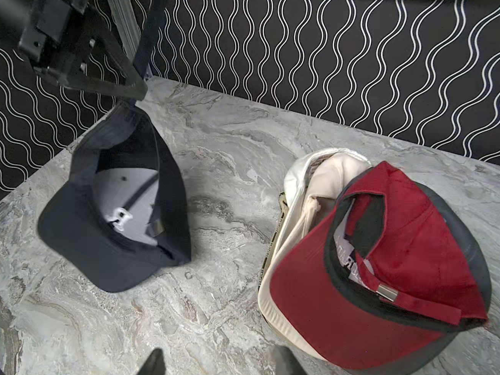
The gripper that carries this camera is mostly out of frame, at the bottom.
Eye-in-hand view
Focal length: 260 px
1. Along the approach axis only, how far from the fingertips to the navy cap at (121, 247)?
241 millimetres in the pointing direction.
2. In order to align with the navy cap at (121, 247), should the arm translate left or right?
It's left for the navy cap at (121, 247).
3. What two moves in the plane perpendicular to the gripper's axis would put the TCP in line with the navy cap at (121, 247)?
Move the gripper 144 millimetres to the left and 109 millimetres down.
